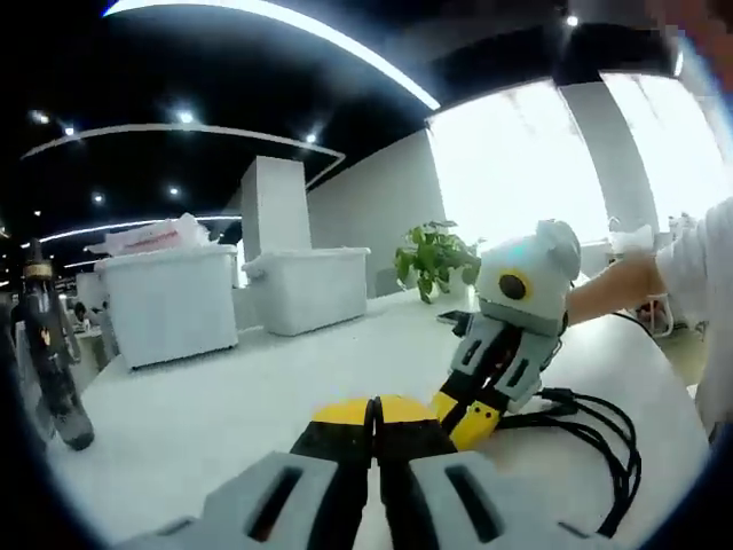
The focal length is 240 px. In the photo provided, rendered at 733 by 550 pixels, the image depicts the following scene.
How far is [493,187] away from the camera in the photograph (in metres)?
2.239

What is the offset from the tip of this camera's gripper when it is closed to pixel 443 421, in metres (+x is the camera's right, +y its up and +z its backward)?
(0.052, -0.053, -0.025)

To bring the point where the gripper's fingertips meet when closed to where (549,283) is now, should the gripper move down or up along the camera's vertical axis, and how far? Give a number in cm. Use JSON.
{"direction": "up", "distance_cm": 4.7}

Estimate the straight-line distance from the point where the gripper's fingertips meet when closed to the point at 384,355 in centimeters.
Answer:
31.7

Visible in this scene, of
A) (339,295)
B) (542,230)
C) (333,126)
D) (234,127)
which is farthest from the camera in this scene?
(333,126)

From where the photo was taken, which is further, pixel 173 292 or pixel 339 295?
pixel 339 295

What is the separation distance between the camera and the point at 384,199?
10.620 ft

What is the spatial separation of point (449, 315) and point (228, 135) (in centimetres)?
336.1

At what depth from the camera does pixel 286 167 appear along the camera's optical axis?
2927mm

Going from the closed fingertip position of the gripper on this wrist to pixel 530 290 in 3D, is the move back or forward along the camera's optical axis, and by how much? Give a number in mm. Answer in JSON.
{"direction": "forward", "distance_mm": 27}

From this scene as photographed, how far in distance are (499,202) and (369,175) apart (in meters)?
1.961

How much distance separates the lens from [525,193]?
2.012 m

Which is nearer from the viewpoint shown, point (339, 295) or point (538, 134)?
point (339, 295)

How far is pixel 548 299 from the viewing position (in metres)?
0.145

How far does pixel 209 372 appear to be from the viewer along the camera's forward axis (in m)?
0.388

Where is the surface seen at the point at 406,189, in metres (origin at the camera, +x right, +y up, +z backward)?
(0.396, 1.165, -2.977)

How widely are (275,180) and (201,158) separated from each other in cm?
134.3

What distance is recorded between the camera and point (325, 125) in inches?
103.66

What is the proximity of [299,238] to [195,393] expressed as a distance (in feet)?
9.515

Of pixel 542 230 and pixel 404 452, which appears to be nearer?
pixel 404 452

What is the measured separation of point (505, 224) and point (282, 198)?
2.684m

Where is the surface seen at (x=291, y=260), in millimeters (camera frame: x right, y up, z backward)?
(-236, 53, -651)

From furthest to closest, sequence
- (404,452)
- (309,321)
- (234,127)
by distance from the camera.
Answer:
1. (234,127)
2. (309,321)
3. (404,452)

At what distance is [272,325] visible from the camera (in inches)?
28.30

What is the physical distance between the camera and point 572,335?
30.9cm

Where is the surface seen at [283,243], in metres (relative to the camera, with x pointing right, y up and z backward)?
(-1.143, 0.446, -2.834)

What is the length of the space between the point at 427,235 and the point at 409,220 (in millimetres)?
2074
